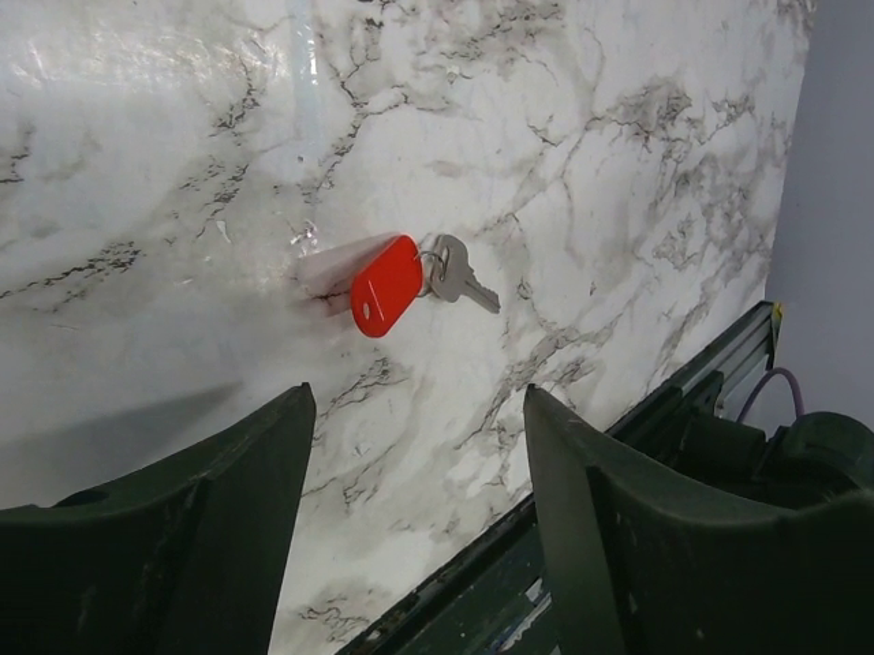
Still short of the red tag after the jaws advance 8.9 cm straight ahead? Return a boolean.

false

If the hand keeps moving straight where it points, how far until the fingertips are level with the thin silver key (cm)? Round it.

7 cm

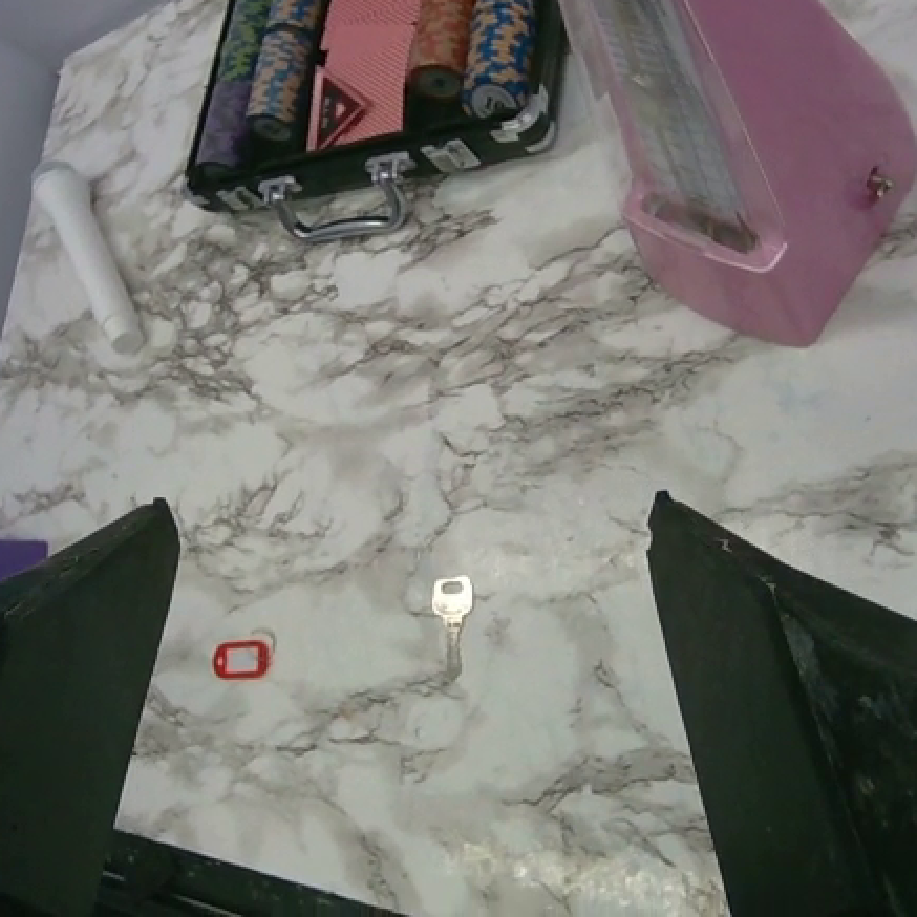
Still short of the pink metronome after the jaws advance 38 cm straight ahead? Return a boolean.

false

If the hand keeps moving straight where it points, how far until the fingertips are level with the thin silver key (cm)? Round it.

13 cm

